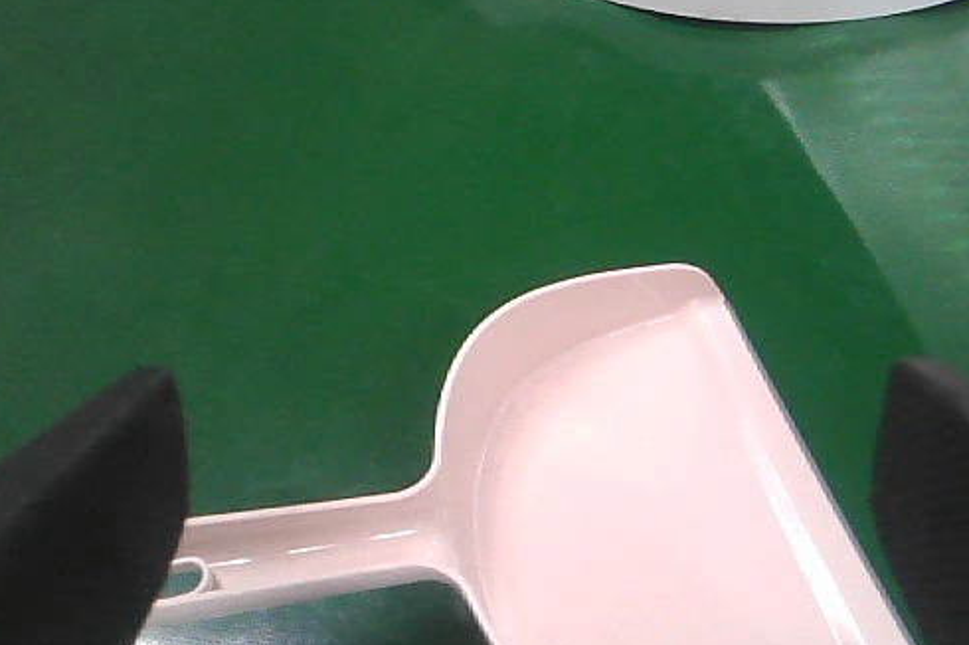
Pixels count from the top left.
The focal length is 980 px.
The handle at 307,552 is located 239 mm from the end effector's fingertips.
